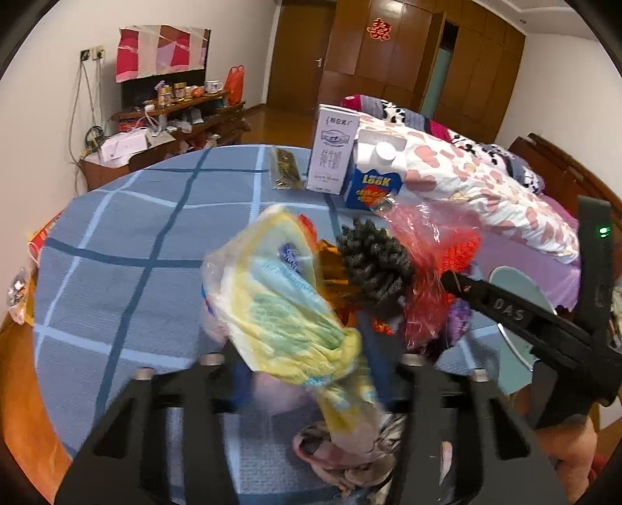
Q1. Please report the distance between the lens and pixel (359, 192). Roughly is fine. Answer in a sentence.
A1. Measured from the camera, pixel (359, 192) is 32 centimeters away.

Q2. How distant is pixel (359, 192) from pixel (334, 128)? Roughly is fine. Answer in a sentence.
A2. Pixel (334, 128) and pixel (359, 192) sit about 10 centimeters from each other.

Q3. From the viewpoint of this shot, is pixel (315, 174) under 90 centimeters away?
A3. yes

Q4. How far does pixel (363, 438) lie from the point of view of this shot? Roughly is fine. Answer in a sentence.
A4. In this image, the depth of pixel (363, 438) is roughly 10 centimeters.

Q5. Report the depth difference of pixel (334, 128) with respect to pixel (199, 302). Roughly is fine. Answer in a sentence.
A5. Relative to the camera, pixel (334, 128) is deeper than pixel (199, 302) by 9 centimeters.

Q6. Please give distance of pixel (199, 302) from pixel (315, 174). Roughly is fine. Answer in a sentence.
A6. Measured point to point, pixel (199, 302) and pixel (315, 174) are 24 centimeters apart.

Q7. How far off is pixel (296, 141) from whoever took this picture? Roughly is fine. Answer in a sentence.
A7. From the look of it, pixel (296, 141) is 232 centimeters from the camera.

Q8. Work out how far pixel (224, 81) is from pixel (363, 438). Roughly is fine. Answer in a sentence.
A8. The estimated distance from pixel (363, 438) to pixel (224, 81) is 296 centimeters.

